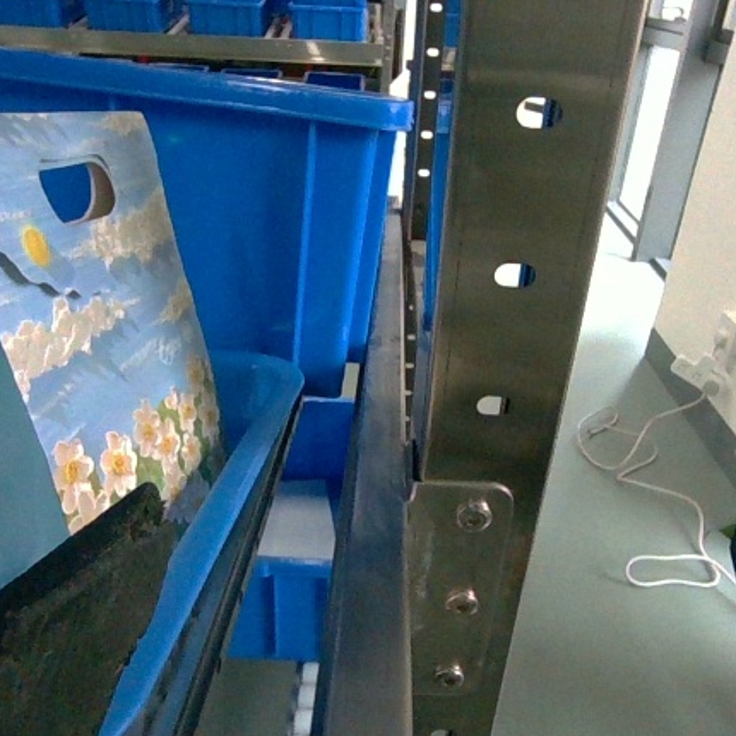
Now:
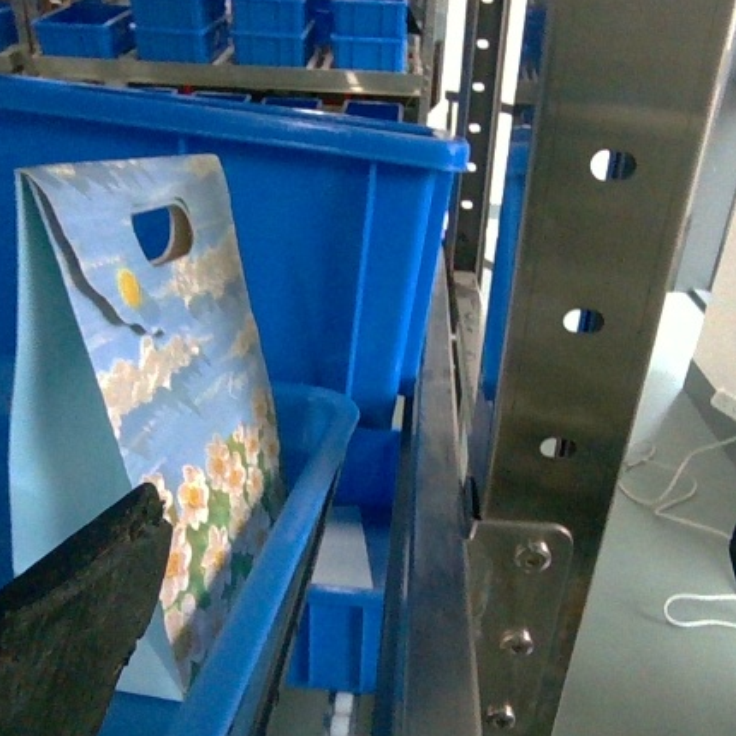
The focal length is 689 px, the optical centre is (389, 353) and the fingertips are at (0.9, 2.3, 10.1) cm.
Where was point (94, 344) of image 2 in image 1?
out of view
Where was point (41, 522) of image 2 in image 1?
out of view
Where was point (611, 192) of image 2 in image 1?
[537, 148]
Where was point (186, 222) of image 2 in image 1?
[107, 181]
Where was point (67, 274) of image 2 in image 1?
out of view
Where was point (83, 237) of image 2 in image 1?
out of view
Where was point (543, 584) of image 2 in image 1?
[485, 543]
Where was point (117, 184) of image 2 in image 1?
[21, 136]
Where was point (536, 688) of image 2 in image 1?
[483, 647]
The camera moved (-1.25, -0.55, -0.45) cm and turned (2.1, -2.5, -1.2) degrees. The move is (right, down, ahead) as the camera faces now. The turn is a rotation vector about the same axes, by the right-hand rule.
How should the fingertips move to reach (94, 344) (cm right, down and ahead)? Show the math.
Same point in image 1: out of view, so can't triangulate
Depth ≈ 17.3 cm
Right of the camera = (x - centre x) · depth / focal length = (94 - 389) · 17.3 / 689 = -7.4 cm
Down from the camera = (y - centre y) · depth / focal length = (344 - 353) · 17.3 / 689 = -0.2 cm
From the fingertips = (right, down, depth) - fingertips = (-7.4, -0.2, 17.3) - (0.9, 2.3, 10.1) = (-8.3, -2.5, 7.2) cm
Between the fingers? no
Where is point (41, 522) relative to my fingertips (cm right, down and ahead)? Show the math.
Same point in image 1: out of view, so can't triangulate
Depth ≈ 18.8 cm
Right of the camera = (x - centre x) · depth / focal length = (41 - 389) · 18.8 / 689 = -9.5 cm
Down from the camera = (y - centre y) · depth / focal length = (522 - 353) · 18.8 / 689 = 4.6 cm
From the fingertips = (right, down, depth) - fingertips = (-9.5, 4.6, 18.8) - (0.9, 2.3, 10.1) = (-10.4, 2.3, 8.7) cm
Between the fingers? no
